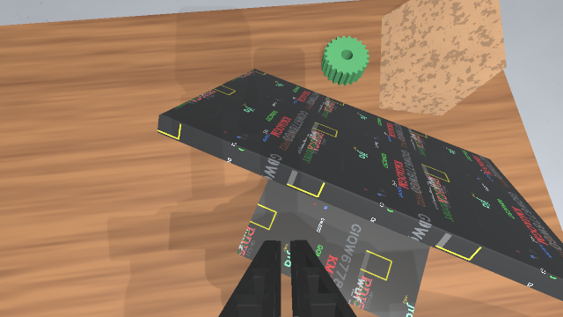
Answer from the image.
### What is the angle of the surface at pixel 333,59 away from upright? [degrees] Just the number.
90

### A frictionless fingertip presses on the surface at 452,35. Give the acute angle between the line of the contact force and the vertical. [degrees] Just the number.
53

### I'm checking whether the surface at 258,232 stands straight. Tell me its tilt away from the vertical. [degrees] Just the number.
90

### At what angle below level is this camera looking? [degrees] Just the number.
74

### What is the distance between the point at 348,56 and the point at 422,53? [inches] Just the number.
1.9

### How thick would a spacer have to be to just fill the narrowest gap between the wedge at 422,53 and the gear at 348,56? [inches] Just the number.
0.5

